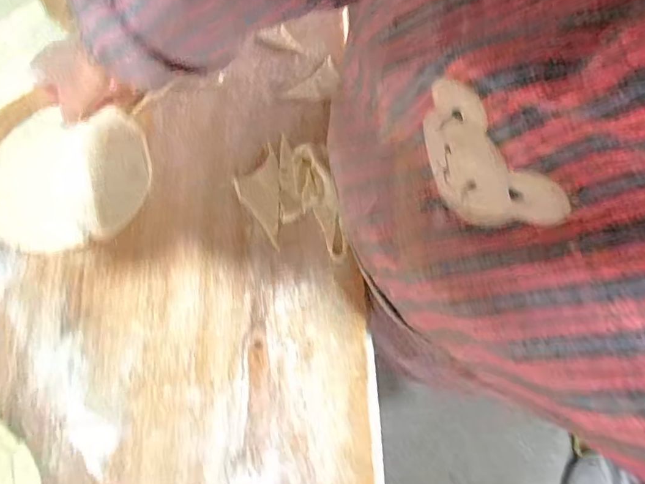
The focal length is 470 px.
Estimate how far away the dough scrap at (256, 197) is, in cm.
44.4
